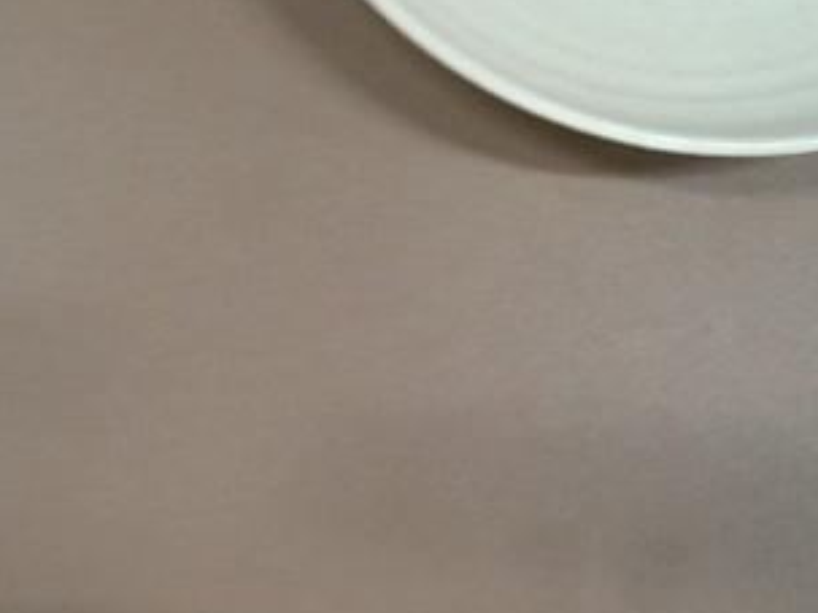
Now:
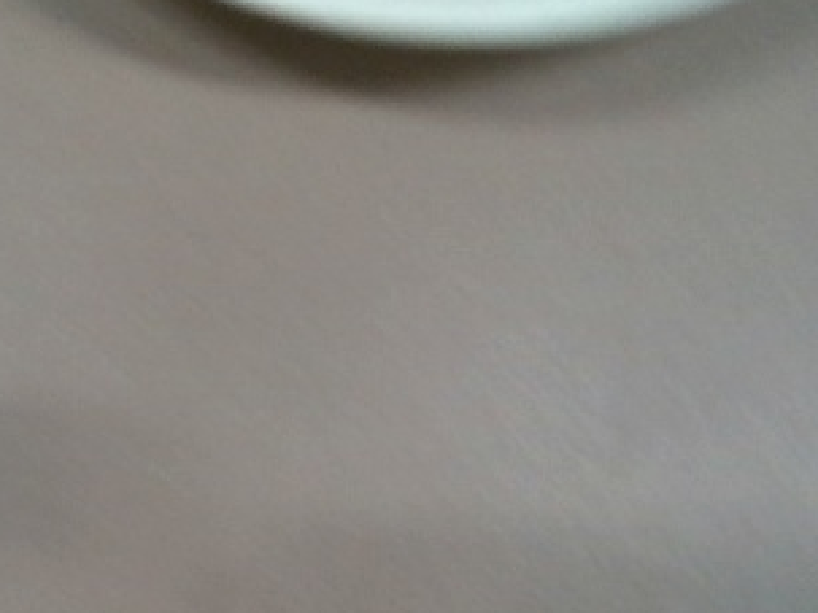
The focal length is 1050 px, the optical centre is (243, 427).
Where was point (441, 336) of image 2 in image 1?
[697, 361]
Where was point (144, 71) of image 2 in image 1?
[476, 160]
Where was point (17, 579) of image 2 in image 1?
[382, 544]
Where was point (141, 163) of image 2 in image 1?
[474, 232]
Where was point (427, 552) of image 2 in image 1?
[683, 521]
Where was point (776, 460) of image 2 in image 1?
out of view
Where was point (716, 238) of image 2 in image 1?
out of view
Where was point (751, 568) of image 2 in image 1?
out of view
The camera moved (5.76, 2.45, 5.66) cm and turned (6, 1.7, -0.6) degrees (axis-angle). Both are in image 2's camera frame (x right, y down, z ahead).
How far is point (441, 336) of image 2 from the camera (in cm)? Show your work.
Same point in image 1: (697, 361)
Lens distortion: small
Corrected for the turn = (697, 361) rotated by (-6, -1.7, 0.6) degrees = (660, 476)
Parallax in x = 660 - 441 = 219 px
Pixels from centre = 660 - 243 = 417 px
Depth = (focal length × move right - pixels from centre × move ahead) / parallax = (1050 × 5.76 - 417 × 5.66) / 219 = (6048 - 2360.22) / 219 = 3687.78 / 219 = 16.8 cm
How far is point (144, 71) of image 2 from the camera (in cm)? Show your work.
Same point in image 1: (476, 160)
Lens distortion: small
Corrected for the turn = (476, 160) rotated by (-6, -1.7, 0.6) degrees = (441, 278)
Parallax in x = 441 - 144 = 297 px
Pixels from centre = 441 - 243 = 198 px
Depth = (focal length × move right - pixels from centre × move ahead) / parallax = (1050 × 5.76 - 198 × 5.66) / 297 = (6048 - 1120.68) / 297 = 4927.32 / 297 = 16.6 cm
